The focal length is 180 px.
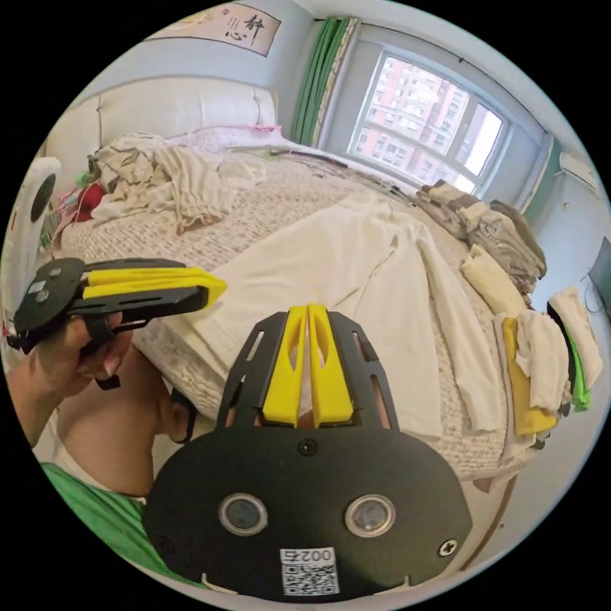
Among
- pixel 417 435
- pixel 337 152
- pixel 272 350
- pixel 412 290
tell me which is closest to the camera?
pixel 272 350

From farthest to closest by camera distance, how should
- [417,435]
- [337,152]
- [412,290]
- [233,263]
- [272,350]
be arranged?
[337,152], [412,290], [233,263], [417,435], [272,350]

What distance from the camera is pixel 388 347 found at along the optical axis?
0.713 feet

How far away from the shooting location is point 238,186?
399 millimetres

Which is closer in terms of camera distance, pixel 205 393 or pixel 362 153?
pixel 205 393

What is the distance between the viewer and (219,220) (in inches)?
12.04

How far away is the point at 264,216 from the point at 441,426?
0.489m

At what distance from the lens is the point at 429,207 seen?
71.8 cm

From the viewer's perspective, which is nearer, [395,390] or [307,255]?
[395,390]

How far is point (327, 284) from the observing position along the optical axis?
0.243 metres

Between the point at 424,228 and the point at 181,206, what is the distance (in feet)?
2.175

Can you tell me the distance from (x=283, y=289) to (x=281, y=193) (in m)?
0.379

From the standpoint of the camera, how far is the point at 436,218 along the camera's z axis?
70.4 centimetres

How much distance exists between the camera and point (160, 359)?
174mm

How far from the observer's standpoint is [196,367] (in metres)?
0.174

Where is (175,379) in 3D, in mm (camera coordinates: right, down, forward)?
(-163, 84, 175)

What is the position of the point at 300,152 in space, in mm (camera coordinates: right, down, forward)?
(-53, -1112, 965)

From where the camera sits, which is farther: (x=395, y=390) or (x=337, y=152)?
(x=337, y=152)

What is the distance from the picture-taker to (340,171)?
0.837 meters

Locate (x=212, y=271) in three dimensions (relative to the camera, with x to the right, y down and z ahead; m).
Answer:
(-0.134, -0.056, 0.228)

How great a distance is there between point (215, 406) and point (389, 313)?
26.8cm

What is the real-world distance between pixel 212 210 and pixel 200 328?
0.878ft

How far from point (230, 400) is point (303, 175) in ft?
2.761
